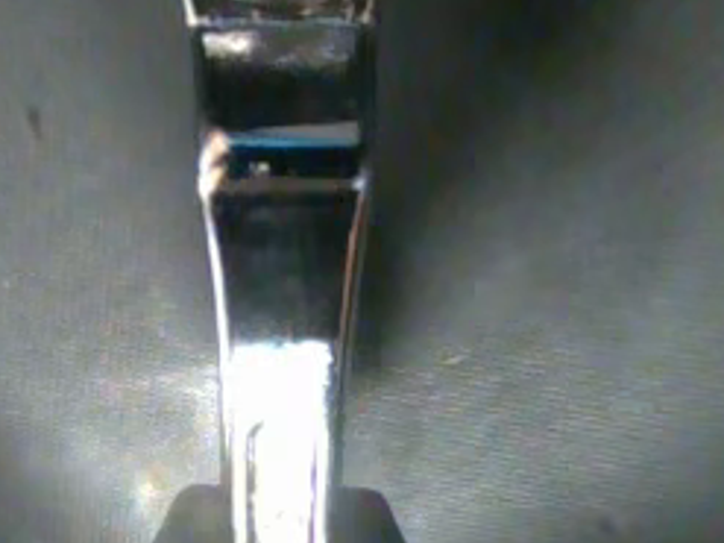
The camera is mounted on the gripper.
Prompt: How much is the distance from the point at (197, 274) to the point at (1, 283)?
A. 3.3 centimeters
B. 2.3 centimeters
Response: B. 2.3 centimeters

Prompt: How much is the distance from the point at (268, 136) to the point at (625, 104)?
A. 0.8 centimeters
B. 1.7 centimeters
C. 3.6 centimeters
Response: C. 3.6 centimeters

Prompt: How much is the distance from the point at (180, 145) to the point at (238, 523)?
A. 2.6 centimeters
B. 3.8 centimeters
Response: B. 3.8 centimeters

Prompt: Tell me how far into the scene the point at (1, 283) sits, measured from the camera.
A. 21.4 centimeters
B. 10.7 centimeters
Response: B. 10.7 centimeters

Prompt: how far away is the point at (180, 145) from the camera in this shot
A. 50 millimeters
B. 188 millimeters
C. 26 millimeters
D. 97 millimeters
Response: D. 97 millimeters

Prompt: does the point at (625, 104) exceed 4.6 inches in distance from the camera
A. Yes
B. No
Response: B. No

